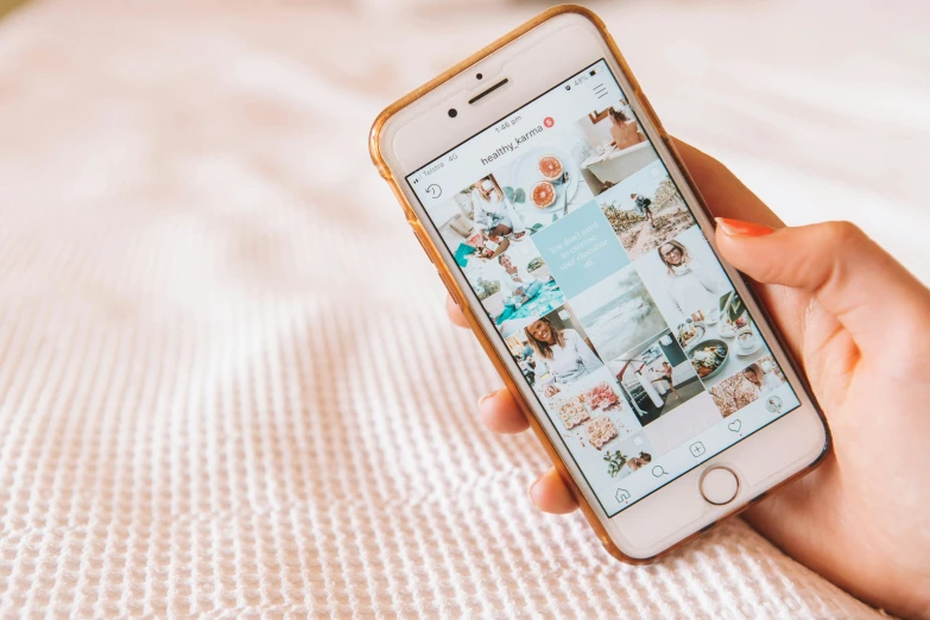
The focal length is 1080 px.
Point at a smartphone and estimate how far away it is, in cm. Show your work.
Pixel: (598, 282)
Endpoints: (469, 58), (731, 514)
Apparent size = sqrt((731 - 469)^2 + (514 - 58)^2) = 526 px
True size ≈ 13.9 cm
Distance = focal length * true size / apparent size = 1080 * 13.9 / 526 = 28.5 cm
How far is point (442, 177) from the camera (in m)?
0.284
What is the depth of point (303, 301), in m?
0.364
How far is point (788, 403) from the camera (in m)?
0.285
